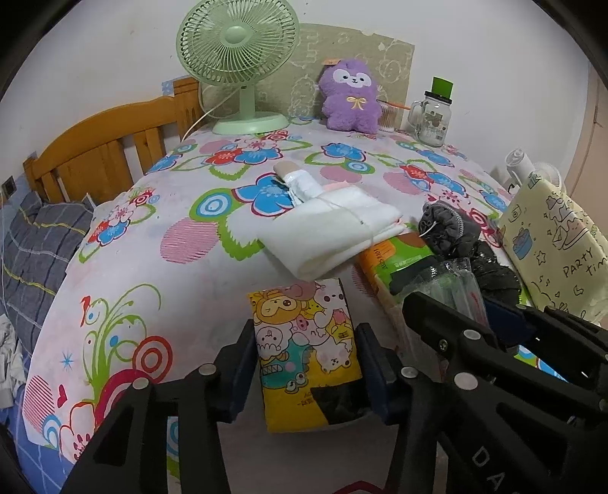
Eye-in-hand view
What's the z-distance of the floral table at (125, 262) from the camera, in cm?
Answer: ~16.0 cm
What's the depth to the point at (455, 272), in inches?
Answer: ~4.0 in
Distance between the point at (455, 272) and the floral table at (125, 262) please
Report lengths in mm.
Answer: ~240 mm
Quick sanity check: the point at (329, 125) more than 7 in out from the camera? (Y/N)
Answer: Y
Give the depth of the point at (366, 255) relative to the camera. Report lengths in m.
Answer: ~0.151 m
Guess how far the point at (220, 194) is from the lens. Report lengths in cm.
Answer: ~23.4 cm
